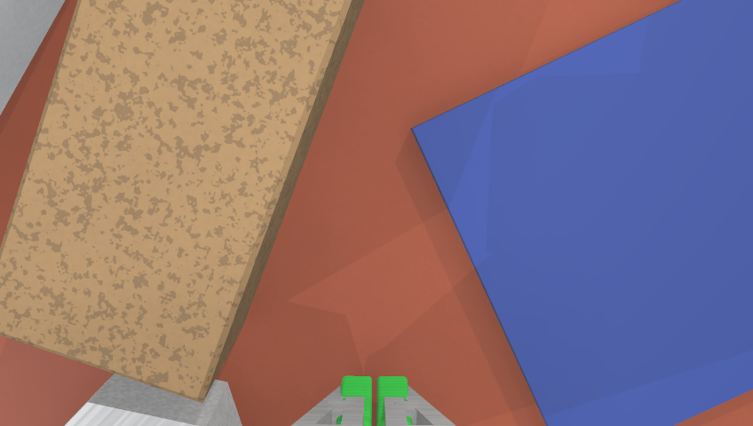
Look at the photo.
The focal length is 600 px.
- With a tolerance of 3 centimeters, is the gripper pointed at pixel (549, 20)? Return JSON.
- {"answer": false}
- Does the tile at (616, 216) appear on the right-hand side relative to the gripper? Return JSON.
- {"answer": true}
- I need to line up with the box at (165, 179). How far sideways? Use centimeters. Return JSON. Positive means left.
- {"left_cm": 2.6}
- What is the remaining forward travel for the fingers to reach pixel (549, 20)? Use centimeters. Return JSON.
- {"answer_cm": 0.5}
